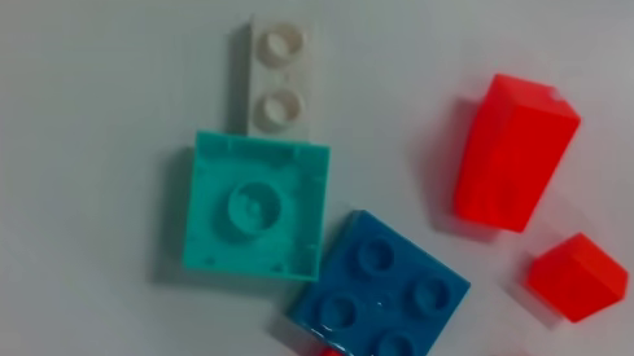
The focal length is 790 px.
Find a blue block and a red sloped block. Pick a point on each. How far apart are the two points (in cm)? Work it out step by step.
Blue block: at (379, 298), depth ≈ 18.6 cm
Red sloped block: at (512, 150), depth ≈ 18.2 cm
Offset in the image plane ≈ 4.6 cm
Depth offset = 18.6 - 18.2 = 0.4 cm
Straight-line distance = √(offset in the image plane² + depth offset²) = √(4.6² + 0.4²) = 4.6 cm
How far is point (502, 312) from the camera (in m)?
0.197
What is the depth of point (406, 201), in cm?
19.7
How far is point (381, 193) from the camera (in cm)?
19.7
